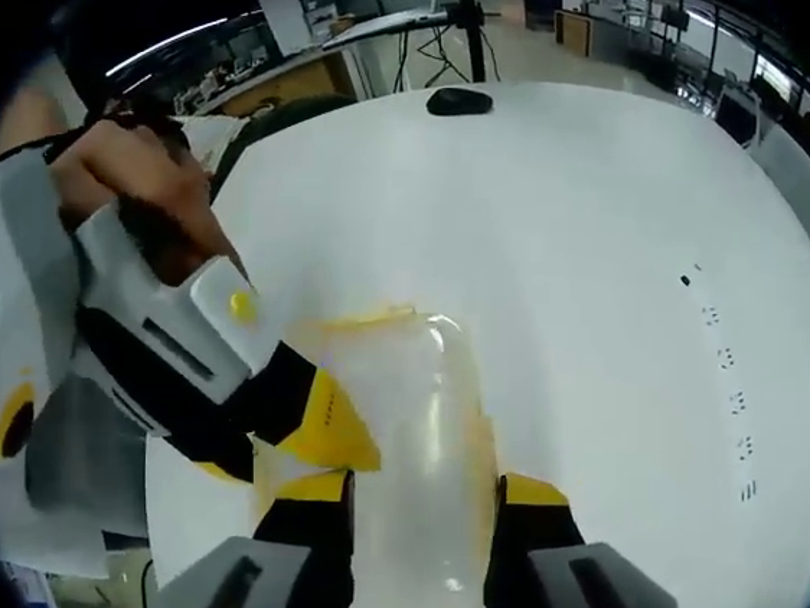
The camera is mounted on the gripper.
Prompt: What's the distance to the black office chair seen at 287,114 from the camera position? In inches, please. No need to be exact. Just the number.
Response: 30

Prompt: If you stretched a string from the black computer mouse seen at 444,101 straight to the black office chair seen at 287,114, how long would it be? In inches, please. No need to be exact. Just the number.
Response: 28

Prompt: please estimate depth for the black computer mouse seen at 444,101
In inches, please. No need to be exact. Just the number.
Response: 14

